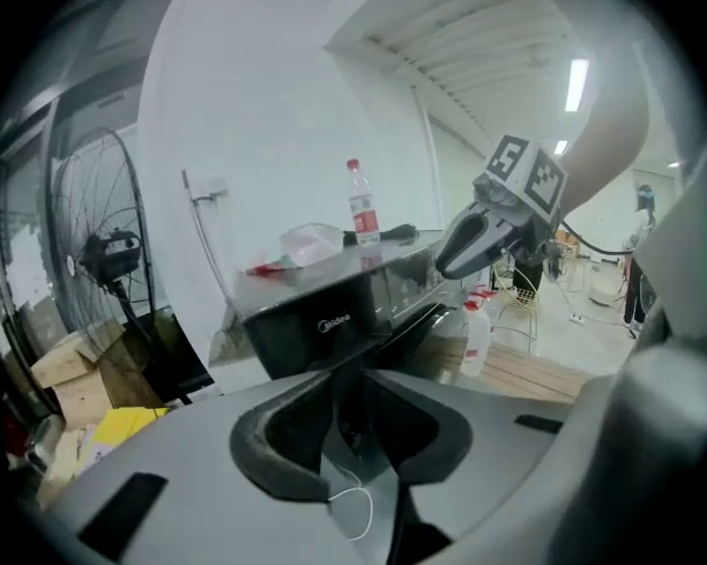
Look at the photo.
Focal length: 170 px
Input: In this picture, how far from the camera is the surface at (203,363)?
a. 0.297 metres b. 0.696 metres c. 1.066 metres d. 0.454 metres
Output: b. 0.696 metres
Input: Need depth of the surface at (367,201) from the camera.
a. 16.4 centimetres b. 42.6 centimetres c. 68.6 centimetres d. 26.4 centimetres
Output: b. 42.6 centimetres
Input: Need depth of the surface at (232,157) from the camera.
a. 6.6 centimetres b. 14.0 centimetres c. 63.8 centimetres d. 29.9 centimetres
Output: c. 63.8 centimetres
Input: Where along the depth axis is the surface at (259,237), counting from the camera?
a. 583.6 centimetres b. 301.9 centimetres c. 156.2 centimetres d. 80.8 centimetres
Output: d. 80.8 centimetres
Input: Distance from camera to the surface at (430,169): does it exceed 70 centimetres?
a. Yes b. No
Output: a. Yes
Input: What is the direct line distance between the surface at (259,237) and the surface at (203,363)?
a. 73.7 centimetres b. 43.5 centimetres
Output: a. 73.7 centimetres
